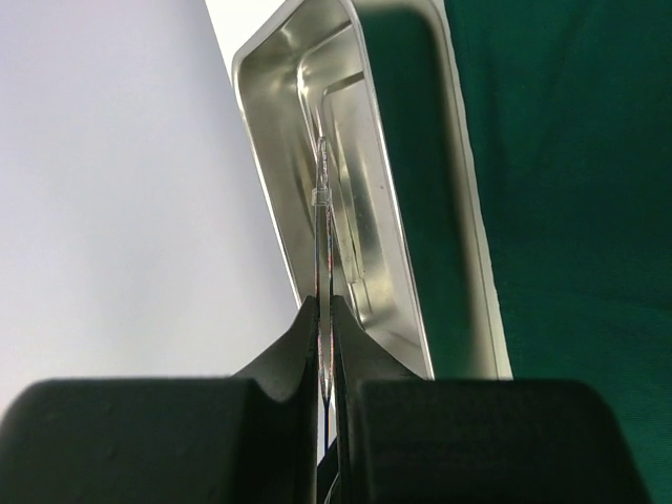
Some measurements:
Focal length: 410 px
> camera to the spot at (387, 104) longer than camera to the spot at (668, 218)?
yes
> camera to the spot at (533, 47) longer than camera to the spot at (420, 61)?
no
> camera to the spot at (475, 225) longer than camera to the spot at (534, 214)?
yes
> Now find how far the spot at (533, 47) is from the spot at (649, 422). [centimeters] No need to be exact.
13cm
